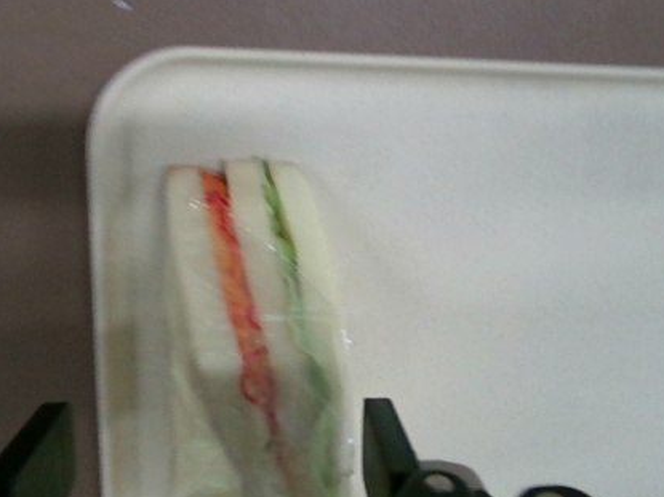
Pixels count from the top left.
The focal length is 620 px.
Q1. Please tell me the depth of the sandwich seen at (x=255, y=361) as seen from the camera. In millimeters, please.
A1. Around 178 mm.

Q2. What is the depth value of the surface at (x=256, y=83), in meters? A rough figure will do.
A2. Around 0.22 m.

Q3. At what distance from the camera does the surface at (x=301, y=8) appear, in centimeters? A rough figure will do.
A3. Around 21 cm.

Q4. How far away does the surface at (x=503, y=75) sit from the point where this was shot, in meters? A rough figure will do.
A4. Around 0.23 m.

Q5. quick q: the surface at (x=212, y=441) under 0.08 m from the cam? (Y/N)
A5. N.

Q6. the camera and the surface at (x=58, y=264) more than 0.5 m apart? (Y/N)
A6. N.

